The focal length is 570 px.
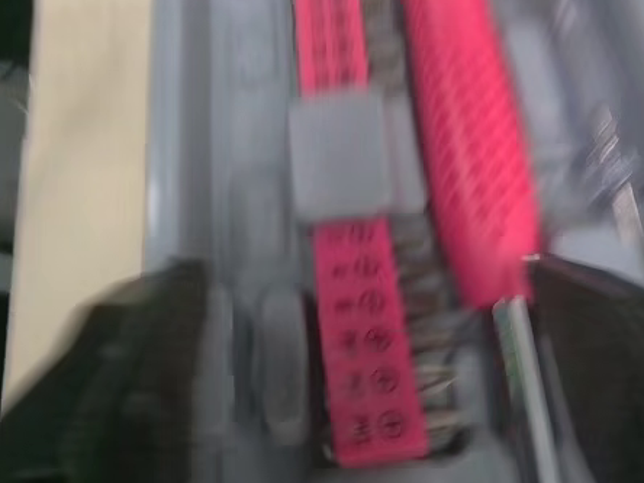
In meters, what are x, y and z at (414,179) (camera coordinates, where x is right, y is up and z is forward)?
(0.020, 0.013, 0.122)

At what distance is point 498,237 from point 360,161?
3.3cm

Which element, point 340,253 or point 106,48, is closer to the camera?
point 340,253

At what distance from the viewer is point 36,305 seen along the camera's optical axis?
0.477ft

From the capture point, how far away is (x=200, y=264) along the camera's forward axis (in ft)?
0.348

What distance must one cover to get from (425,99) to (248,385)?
72mm

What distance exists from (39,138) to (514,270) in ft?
0.427

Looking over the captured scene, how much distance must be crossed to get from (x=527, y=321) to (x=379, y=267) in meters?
0.031

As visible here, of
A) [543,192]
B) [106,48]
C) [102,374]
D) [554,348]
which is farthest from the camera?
[106,48]

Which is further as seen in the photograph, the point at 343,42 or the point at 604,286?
the point at 343,42

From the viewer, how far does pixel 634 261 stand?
0.367 feet

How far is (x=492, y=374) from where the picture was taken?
4.46 inches

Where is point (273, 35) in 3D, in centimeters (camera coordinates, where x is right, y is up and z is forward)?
(-1.3, 5.5, 15.0)

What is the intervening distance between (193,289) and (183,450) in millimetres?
26

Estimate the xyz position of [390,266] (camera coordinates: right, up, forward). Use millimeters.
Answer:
(14, -5, 118)

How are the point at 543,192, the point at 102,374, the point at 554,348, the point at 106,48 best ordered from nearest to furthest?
the point at 102,374
the point at 554,348
the point at 543,192
the point at 106,48

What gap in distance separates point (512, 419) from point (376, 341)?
2.9 centimetres

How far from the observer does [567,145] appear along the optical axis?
0.126 metres

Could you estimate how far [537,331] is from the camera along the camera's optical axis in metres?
0.113

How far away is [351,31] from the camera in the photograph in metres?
0.134

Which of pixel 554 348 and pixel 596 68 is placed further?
pixel 596 68

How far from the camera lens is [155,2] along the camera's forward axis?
142 millimetres

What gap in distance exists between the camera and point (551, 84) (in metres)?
0.131
